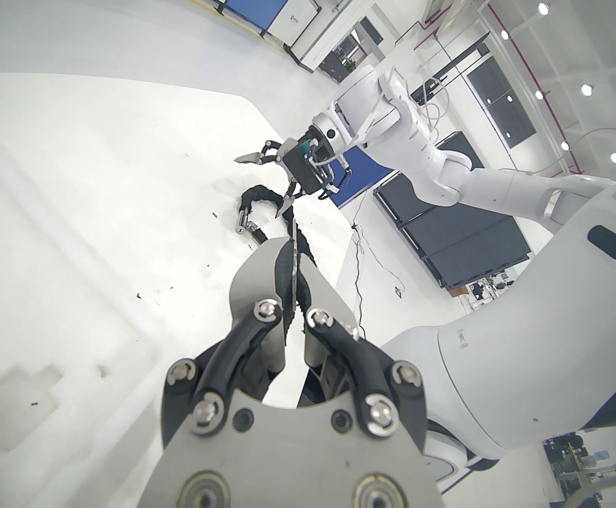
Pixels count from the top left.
(1) closer one? the spot at pixel (78, 326) / the spot at pixel (183, 14)
Solution: The spot at pixel (78, 326)
(2) Please tell me the depth of the spot at pixel (373, 228) as seen from the camera.
Solution: 333 centimetres
(3) Looking at this photo, what's the depth of the spot at pixel (392, 240)?
Solution: 375 centimetres
(4) hey which is further back, the spot at pixel (404, 48) or the spot at pixel (369, 249)
Solution: The spot at pixel (404, 48)
(5) I need the actual distance from the spot at pixel (373, 228) to the spot at pixel (244, 75), not the on-screen one.
Solution: 255 centimetres
(6) distance the spot at pixel (404, 48) and the spot at pixel (369, 249)
Solution: 500 centimetres
